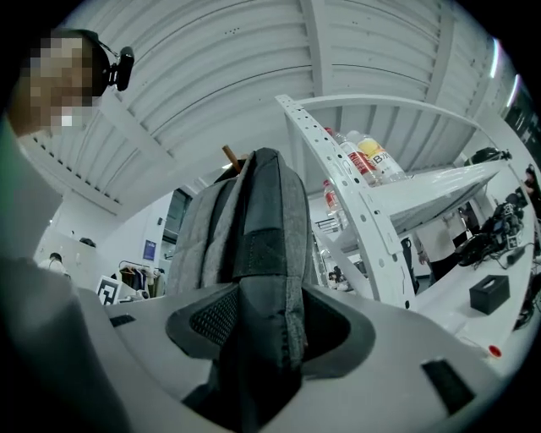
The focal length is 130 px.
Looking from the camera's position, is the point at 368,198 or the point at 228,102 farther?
the point at 228,102

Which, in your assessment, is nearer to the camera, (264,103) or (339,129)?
(339,129)

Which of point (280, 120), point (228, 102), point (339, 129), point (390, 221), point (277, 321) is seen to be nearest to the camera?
point (277, 321)

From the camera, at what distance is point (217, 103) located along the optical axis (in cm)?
94.8

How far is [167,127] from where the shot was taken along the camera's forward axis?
981mm

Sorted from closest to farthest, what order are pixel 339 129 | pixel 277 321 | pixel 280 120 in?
pixel 277 321, pixel 339 129, pixel 280 120

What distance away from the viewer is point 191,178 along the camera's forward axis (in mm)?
1403

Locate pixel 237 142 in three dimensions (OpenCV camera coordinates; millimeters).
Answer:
(-347, -778, 1180)

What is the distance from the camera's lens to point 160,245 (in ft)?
8.061

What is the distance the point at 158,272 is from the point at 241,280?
3226mm

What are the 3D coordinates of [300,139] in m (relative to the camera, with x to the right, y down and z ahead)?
(0.121, -0.319, 0.468)

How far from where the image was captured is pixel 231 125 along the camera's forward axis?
1.170 meters

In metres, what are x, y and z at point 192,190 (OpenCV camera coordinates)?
(-2.624, -0.913, 3.828)

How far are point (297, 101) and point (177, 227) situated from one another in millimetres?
4419

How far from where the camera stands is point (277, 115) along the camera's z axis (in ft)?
3.805

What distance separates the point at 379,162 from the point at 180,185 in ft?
6.229

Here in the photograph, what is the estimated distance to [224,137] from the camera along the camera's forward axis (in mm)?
1235

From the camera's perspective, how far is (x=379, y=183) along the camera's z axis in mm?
165

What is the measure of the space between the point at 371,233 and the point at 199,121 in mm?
1638

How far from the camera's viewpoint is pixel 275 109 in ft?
3.623

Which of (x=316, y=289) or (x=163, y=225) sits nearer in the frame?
(x=316, y=289)

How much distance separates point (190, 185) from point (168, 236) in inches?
67.19

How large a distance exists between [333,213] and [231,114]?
138.3 centimetres
